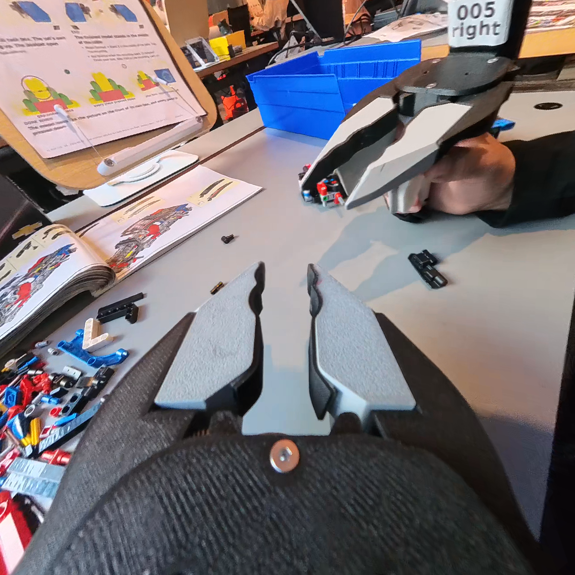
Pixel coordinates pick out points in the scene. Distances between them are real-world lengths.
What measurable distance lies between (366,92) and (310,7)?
0.47 m

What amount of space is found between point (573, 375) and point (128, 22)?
730mm

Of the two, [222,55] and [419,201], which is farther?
[222,55]

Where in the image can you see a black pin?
(228,239)

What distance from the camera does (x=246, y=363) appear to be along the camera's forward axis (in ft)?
0.24

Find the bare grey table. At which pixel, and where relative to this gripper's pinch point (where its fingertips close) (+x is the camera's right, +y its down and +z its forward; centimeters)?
[280, 217], offset (-1.0, -7.8, 17.1)

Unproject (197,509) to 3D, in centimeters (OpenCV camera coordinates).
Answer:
(-1.6, 3.9, 4.3)

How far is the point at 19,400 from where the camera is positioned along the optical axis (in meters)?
0.20

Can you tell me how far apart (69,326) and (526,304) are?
0.42m

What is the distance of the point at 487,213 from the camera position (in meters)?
0.24

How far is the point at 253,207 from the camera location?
0.35 meters

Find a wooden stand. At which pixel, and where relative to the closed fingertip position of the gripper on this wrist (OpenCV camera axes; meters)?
[207, 105], offset (-0.163, -0.356, 0.341)

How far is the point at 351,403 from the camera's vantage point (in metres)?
0.07

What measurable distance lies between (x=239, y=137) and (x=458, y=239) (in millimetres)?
559

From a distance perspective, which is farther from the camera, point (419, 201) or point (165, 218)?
point (165, 218)

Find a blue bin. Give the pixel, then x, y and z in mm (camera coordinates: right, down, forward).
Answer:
(311, 90), at (42, -345, 423)

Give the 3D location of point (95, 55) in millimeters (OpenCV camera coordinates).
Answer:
(-302, -365, 380)

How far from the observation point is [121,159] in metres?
0.38

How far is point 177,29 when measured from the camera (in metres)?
1.45

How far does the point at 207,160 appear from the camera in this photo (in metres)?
0.53

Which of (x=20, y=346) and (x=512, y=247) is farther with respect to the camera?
(x=20, y=346)

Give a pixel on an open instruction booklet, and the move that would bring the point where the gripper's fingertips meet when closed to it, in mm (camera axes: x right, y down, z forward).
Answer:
(155, 224), offset (-197, -80, 210)
